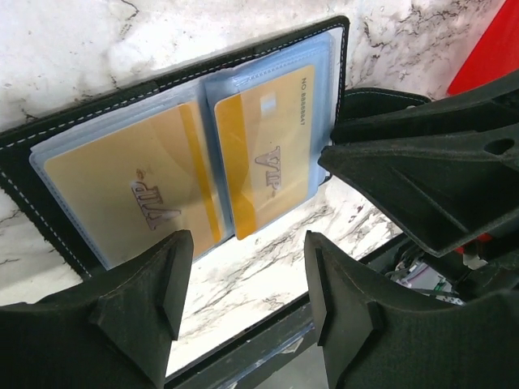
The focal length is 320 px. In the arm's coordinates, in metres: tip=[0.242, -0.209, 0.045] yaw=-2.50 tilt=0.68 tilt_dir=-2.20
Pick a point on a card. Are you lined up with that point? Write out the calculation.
Card: pixel (263, 121)
Where the gripper would land if lowered straight down: (220, 211)
Error right in the picture ≈ 0.023 m
Error up in the picture ≈ 0.046 m
Picture right, in the arm's axes = (cos(yaw), sin(yaw)) = (cos(-2.50), sin(-2.50)) = (-0.801, -0.598)
Picture up, in the arm's axes = (-sin(yaw), cos(yaw)) = (0.598, -0.801)
Move = error right × picture right + error up × picture up = 0.023 × (-0.801, -0.598) + 0.046 × (0.598, -0.801) = (0.009, -0.051) m
Goal = tip + move = (0.242, -0.209) + (0.009, -0.051) = (0.251, -0.260) m
Length of the move = √(0.009² + (-0.051)²) = 0.052 m
Lined up (within 0.02 m)? 0.052 ≥ 0.02, so no
